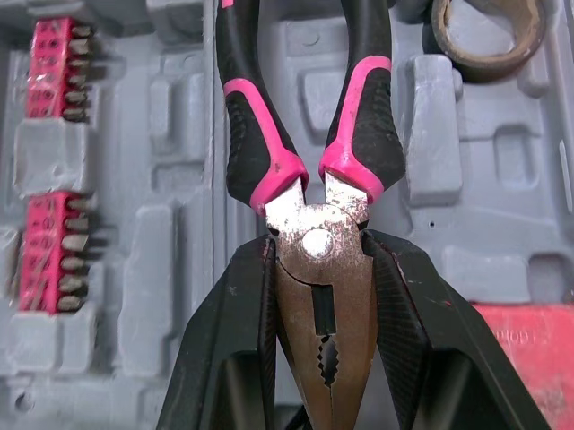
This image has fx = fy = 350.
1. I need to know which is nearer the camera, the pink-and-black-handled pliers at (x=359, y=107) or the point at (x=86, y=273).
The pink-and-black-handled pliers at (x=359, y=107).
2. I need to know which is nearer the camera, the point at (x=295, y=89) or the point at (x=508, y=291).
The point at (x=508, y=291).
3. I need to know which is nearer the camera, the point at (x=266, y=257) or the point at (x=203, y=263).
The point at (x=266, y=257).
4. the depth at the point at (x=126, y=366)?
12.6 centimeters.
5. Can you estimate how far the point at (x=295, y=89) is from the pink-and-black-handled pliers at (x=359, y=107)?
5.6 centimeters.
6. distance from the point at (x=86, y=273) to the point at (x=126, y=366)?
4.0 centimeters.
